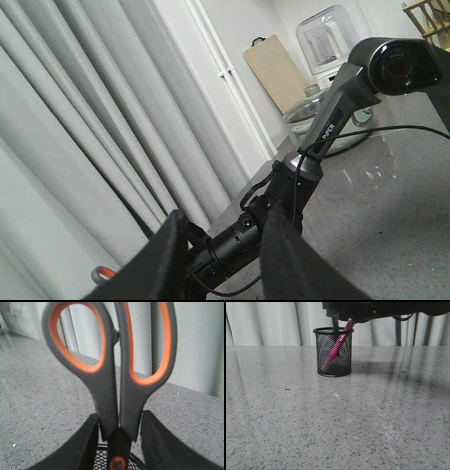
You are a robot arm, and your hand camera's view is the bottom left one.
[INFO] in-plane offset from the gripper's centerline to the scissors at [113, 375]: Left by 0.01 m / up by 0.04 m
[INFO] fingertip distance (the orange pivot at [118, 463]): 0.02 m
